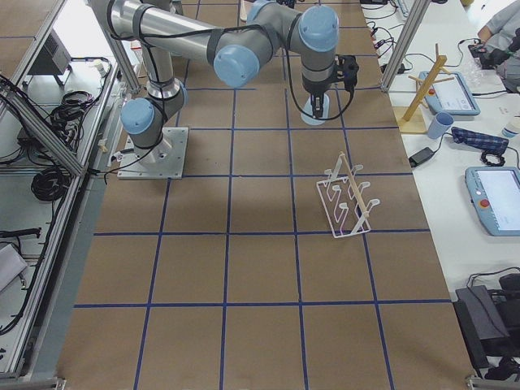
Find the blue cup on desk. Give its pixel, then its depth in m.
(439, 124), 1.290 m
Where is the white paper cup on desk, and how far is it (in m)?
(507, 132), 1.332 m
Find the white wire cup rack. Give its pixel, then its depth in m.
(341, 194), 1.139 m
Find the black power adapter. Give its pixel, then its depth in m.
(414, 159), 1.280 m
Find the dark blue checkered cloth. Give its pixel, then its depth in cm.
(470, 138), 130.6 cm
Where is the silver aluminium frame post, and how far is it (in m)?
(416, 16), 1.101 m
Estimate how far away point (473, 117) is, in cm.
141.5
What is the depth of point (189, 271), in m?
0.999
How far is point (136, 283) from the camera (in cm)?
97.8
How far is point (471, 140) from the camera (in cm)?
130.5
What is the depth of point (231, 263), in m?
1.009
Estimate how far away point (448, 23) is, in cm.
179.6
